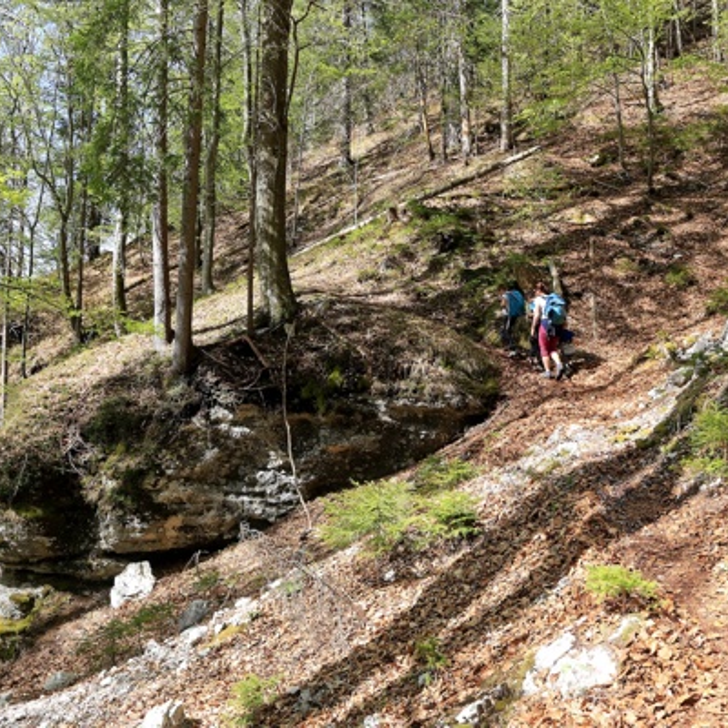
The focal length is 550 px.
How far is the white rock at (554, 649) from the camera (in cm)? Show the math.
Opposite edges: (534, 668), (572, 633)
Real span ≈ 36.8 cm
Apparent span = √((572 - 534)² + (668 - 633)²) = 52 px
Distance from the camera = focal length · real span / apparent span = 550 · 36.8 / 52 = 389.2 cm
